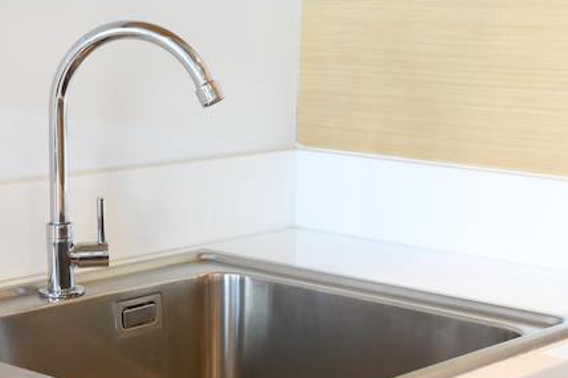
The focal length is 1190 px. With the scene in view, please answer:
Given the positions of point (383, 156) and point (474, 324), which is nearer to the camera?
point (474, 324)

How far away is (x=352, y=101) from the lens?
6.39ft

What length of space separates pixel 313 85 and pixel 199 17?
0.27 metres

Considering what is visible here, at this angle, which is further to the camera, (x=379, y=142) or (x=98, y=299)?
(x=379, y=142)

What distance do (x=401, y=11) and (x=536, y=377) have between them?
80cm

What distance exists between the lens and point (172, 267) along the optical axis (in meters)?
1.71

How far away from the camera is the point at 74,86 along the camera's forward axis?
5.43ft

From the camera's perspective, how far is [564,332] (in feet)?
4.51

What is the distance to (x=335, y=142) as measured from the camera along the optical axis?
198cm

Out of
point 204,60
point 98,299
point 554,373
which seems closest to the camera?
point 554,373

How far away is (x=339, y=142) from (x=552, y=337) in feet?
2.28

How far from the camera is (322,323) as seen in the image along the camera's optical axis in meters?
1.61

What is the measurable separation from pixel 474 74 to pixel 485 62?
25 mm

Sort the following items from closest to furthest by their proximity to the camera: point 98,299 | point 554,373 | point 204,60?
point 554,373
point 98,299
point 204,60

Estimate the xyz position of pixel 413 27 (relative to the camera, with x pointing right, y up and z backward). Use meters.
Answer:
(0.20, 0.25, -1.86)

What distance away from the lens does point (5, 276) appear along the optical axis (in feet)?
5.16

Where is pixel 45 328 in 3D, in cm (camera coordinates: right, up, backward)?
(-30, -17, -147)

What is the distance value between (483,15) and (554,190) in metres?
0.28

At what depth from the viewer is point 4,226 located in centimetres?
157

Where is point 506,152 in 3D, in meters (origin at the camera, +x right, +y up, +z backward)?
(0.33, 0.05, -1.77)

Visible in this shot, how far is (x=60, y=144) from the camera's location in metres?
1.48

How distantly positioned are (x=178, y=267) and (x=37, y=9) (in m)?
0.41

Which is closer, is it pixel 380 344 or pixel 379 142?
pixel 380 344
